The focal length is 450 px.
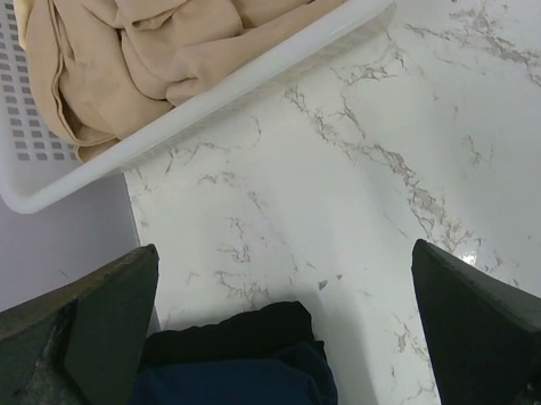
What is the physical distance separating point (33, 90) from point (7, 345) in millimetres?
366

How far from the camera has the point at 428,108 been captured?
28.7cm

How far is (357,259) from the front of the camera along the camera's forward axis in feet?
1.03

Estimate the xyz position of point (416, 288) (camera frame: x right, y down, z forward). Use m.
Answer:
(0.048, 0.028, 0.145)

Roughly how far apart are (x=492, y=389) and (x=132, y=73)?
299 mm

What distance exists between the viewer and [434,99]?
0.28 metres

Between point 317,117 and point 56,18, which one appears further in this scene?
point 56,18

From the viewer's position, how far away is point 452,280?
0.368ft

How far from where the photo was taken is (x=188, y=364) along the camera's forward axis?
1.080 feet

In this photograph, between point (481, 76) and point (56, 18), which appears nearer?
point (481, 76)

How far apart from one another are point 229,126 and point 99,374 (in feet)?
0.93

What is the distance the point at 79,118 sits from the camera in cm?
37.4

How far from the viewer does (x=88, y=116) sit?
14.36 inches

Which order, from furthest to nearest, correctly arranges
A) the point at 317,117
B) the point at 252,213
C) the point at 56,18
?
the point at 56,18
the point at 252,213
the point at 317,117

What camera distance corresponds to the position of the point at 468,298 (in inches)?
4.02

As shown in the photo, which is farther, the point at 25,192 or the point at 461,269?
the point at 25,192

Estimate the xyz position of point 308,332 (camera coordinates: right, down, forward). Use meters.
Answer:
(0.026, 0.089, 0.305)

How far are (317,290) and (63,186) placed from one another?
19.4cm

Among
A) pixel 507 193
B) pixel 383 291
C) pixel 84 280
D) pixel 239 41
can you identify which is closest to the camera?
pixel 84 280

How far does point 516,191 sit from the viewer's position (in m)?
0.26

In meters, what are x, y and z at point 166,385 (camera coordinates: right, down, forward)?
(-0.077, 0.136, 0.335)

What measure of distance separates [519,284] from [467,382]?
0.19 m

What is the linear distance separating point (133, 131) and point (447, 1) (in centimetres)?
23.7
